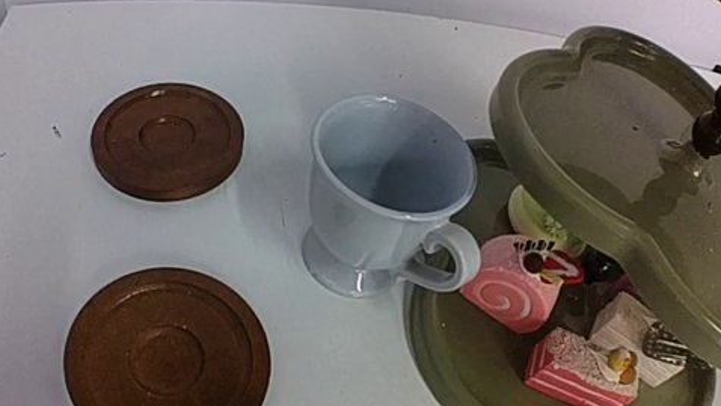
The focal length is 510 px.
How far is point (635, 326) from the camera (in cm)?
28.5
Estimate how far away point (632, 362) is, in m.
0.255
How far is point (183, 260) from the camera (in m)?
0.301
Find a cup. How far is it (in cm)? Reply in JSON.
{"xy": [394, 172], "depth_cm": 30.5}
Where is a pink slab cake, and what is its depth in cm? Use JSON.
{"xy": [566, 370], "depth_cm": 26.1}
